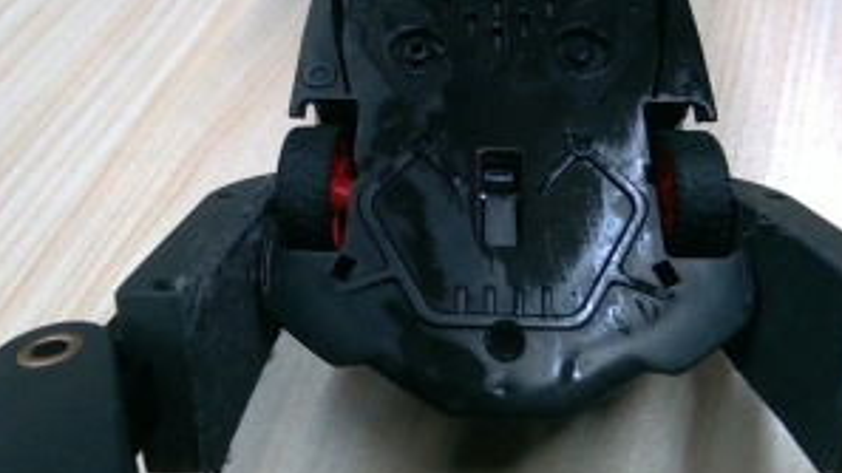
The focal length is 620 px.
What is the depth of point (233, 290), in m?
0.072
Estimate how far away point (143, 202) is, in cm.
14.4
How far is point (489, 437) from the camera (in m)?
0.104
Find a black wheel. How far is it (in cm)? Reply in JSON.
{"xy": [698, 208], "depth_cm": 7.9}
